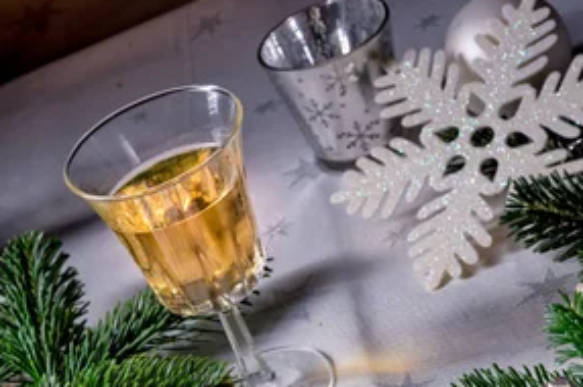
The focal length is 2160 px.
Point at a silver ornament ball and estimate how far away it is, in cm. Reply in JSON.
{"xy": [492, 11], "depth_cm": 100.0}
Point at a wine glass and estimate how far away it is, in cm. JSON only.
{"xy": [192, 220], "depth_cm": 89.0}
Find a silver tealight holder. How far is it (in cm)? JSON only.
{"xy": [333, 72], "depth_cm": 100.5}
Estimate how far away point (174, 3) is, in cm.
133.3
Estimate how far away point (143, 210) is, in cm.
88.9
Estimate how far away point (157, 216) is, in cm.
88.9
